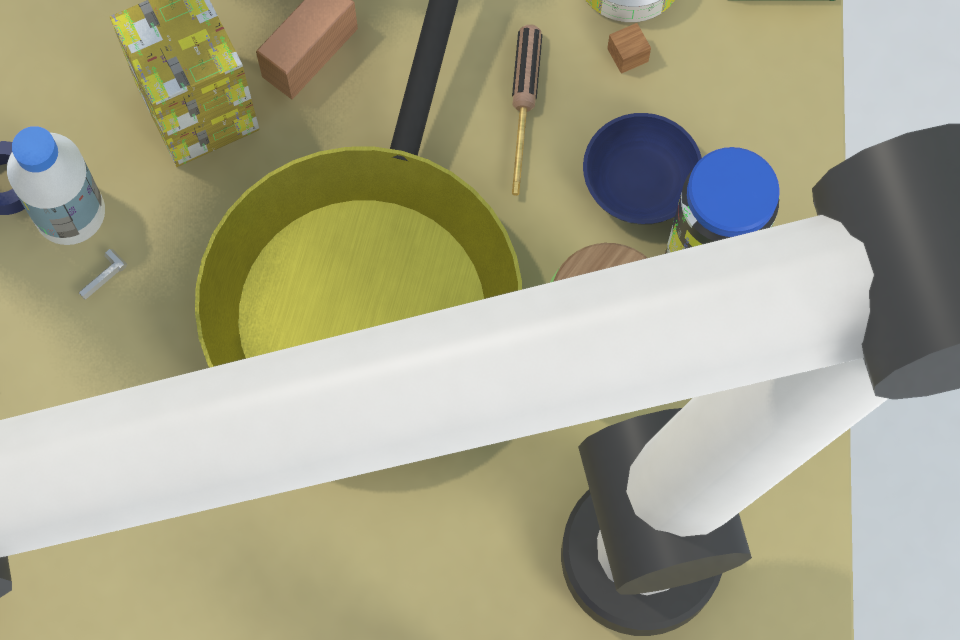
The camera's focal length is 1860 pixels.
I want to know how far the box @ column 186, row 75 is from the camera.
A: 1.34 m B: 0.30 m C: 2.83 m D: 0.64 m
A: 1.34 m
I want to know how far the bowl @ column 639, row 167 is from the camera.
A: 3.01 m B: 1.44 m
B: 1.44 m
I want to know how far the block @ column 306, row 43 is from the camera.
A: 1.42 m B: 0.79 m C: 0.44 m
A: 1.42 m
